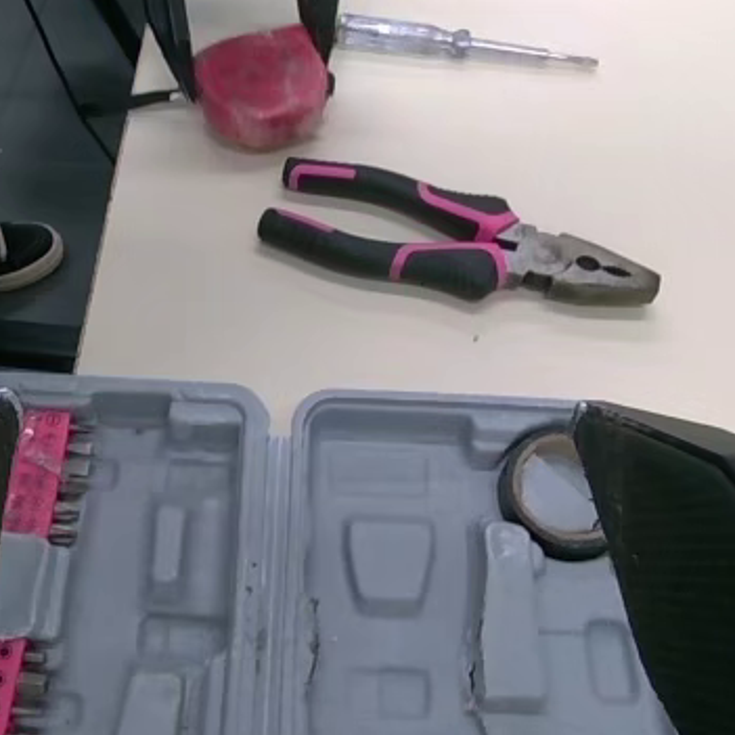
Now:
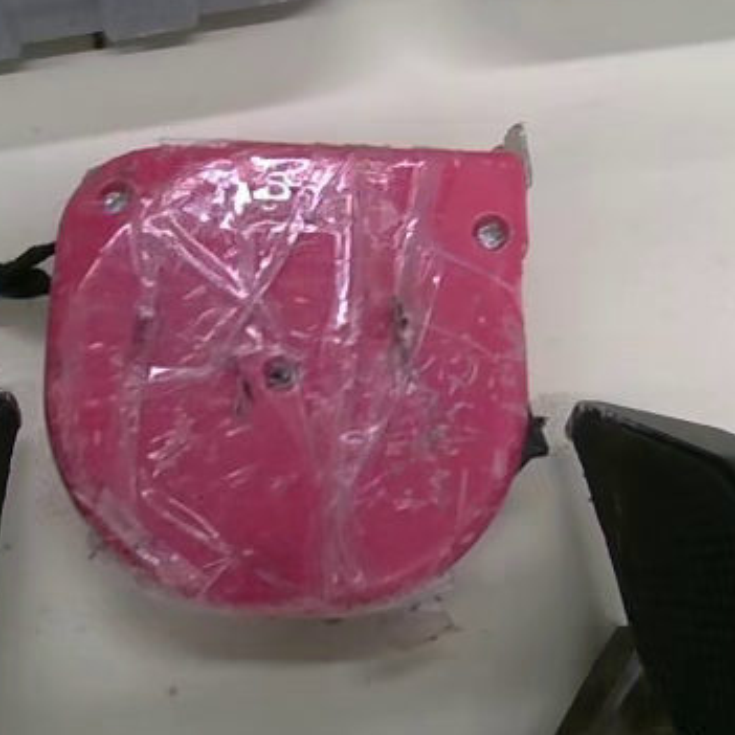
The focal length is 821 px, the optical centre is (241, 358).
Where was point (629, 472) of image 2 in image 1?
on the gripper
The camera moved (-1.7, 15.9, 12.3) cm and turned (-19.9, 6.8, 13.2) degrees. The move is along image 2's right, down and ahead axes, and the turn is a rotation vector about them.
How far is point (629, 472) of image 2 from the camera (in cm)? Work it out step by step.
In image 1: it moves with the camera, so can't triangulate
Depth by eye: about 8.8 cm
